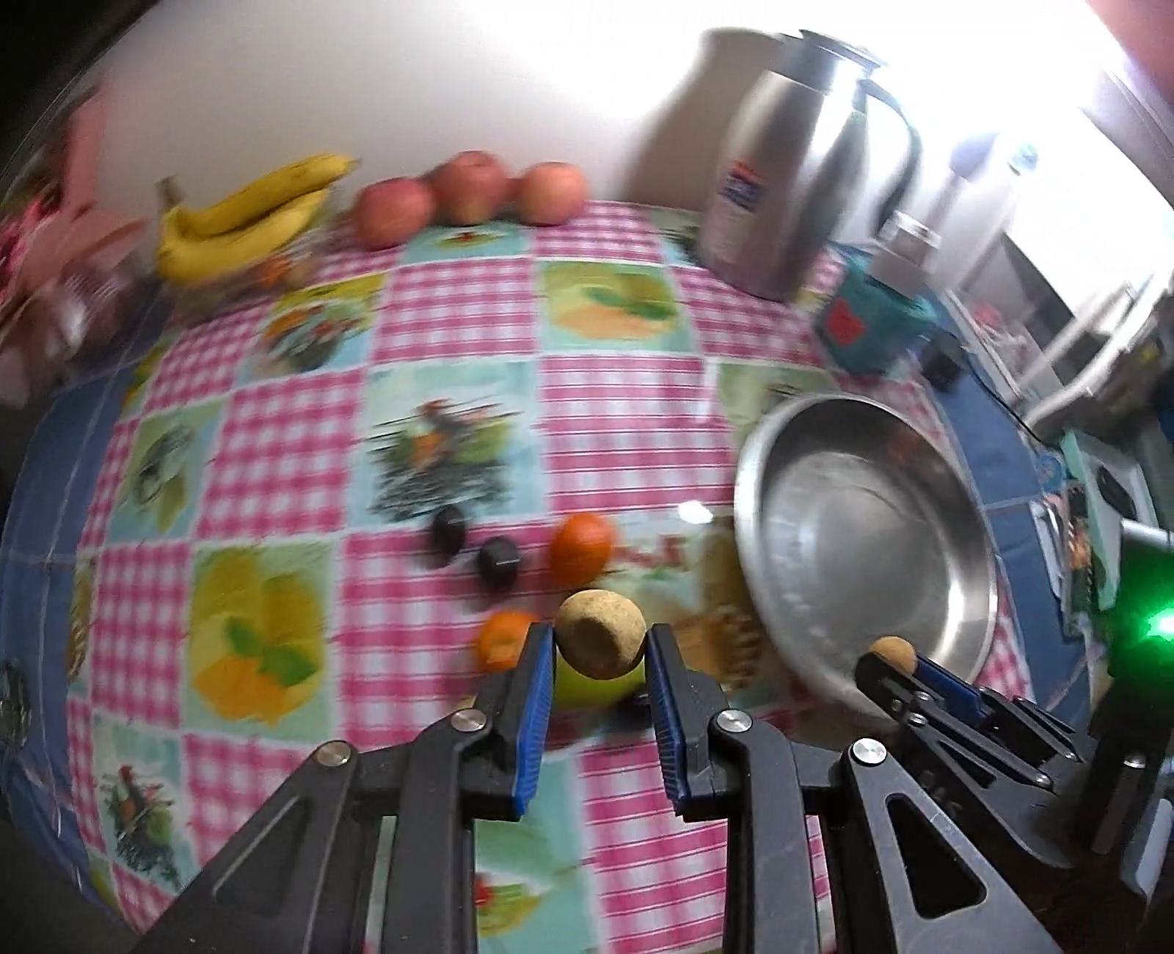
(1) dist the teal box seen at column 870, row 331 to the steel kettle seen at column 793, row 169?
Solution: 14.8 cm
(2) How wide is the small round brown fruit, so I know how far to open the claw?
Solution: 2.4 cm
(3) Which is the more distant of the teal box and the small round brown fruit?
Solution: the teal box
